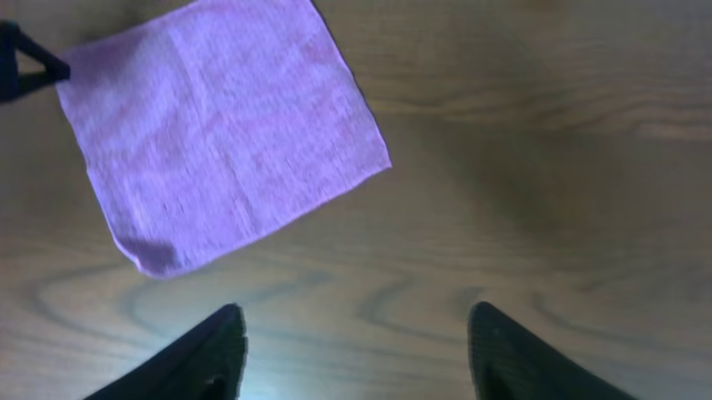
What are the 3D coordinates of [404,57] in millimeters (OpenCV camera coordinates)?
(60, -164, 419)

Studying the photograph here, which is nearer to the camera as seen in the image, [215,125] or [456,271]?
[456,271]

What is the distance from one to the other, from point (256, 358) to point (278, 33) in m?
0.353

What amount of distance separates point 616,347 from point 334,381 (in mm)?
279

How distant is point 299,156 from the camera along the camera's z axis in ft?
1.272

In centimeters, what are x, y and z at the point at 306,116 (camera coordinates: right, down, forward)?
(-5.1, -9.1, 39.8)

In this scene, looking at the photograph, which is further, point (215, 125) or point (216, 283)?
point (215, 125)

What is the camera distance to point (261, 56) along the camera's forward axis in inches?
16.24

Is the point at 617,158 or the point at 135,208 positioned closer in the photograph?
the point at 135,208

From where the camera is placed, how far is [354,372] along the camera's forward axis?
341 mm

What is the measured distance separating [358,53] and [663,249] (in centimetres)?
39.2

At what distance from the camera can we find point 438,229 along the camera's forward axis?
1.229 ft

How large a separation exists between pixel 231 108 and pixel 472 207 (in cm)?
28.1

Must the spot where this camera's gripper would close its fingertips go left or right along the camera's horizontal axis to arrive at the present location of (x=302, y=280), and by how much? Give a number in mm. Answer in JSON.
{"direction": "left", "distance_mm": 50}

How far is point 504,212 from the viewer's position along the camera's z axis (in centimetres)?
38.0

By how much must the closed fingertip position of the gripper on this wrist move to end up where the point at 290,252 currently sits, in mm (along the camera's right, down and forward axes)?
(-62, 20, 270)

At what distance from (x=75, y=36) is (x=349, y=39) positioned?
0.318 metres

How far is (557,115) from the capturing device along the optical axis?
408 millimetres

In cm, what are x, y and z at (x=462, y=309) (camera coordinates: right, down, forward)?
(10.8, 11.0, 35.7)

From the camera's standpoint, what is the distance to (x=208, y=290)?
0.355 metres

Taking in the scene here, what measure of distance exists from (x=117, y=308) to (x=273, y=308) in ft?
0.498

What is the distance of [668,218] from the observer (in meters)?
0.384

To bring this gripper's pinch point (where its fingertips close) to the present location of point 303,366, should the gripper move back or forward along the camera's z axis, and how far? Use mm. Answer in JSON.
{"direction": "forward", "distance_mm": 247}

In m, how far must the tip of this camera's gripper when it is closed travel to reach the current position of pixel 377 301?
0.271

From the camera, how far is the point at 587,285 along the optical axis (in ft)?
1.200
